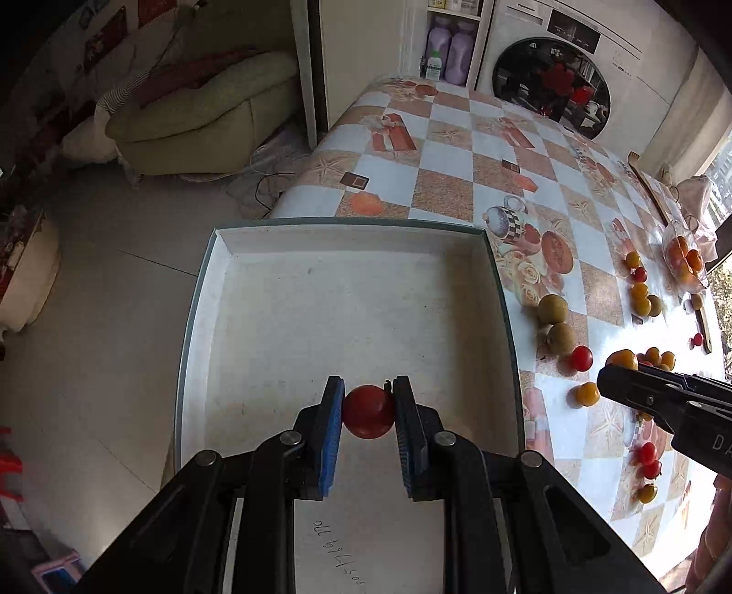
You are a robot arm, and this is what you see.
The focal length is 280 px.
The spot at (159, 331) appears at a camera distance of 0.780 meters.
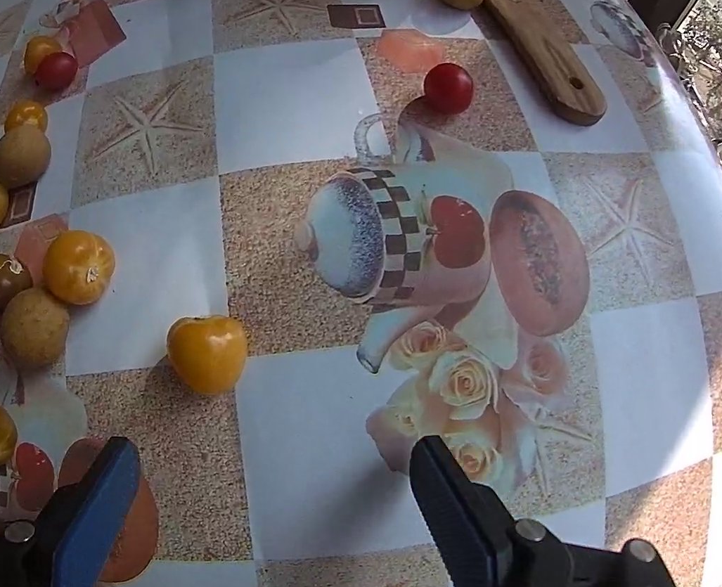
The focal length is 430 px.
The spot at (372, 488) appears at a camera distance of 0.123 meters.
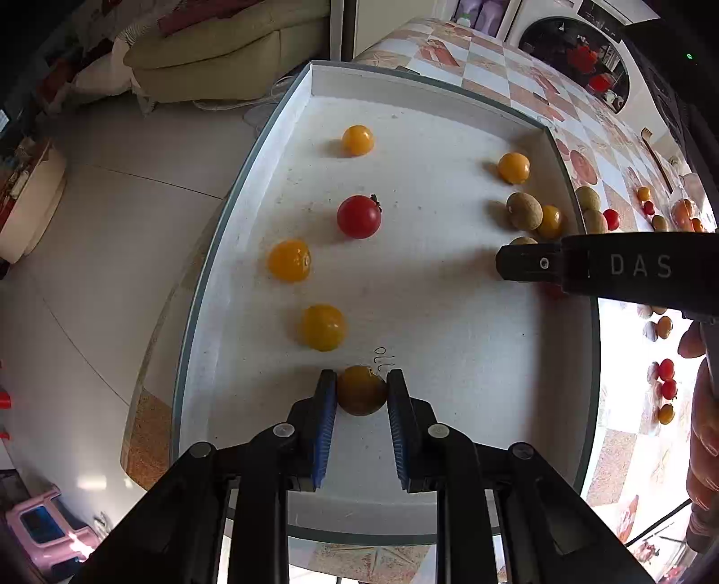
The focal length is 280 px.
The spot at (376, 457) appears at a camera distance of 0.121 meters.
